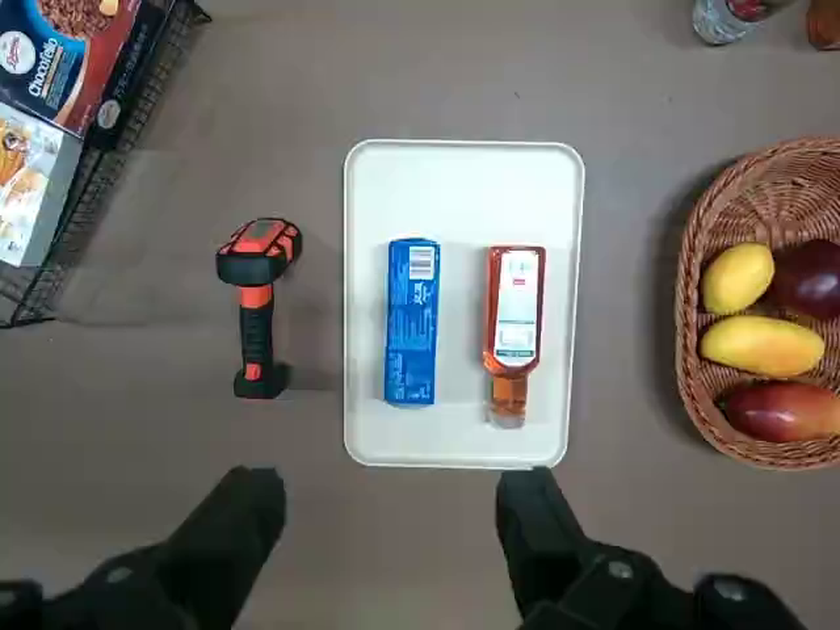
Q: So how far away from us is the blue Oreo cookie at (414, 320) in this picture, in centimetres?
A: ~53.5 centimetres
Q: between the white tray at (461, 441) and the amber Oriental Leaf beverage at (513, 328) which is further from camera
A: the white tray
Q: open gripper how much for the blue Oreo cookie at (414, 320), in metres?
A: ~0.054 metres
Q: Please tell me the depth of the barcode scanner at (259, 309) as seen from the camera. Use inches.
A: ~20.6 inches
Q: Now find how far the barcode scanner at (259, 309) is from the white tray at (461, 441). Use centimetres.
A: ~28.1 centimetres
